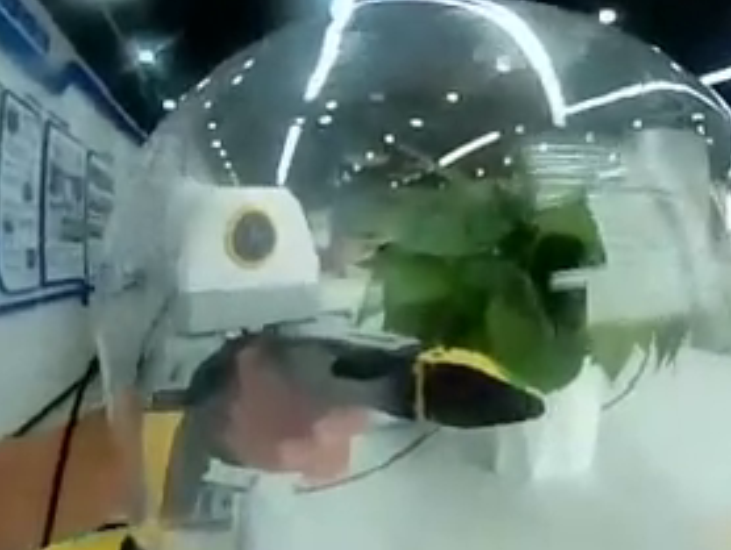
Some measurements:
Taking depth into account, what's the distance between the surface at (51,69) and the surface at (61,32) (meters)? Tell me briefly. Somewhere around 0.33m.
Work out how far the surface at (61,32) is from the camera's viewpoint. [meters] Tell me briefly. Around 3.24m.
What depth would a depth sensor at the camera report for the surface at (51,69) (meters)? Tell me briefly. 3.14m.
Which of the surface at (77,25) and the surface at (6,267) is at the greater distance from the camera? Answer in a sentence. The surface at (77,25) is deeper.
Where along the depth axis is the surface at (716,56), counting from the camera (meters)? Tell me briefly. Looks like 3.35m.
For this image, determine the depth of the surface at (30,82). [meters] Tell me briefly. Estimated at 2.82m.
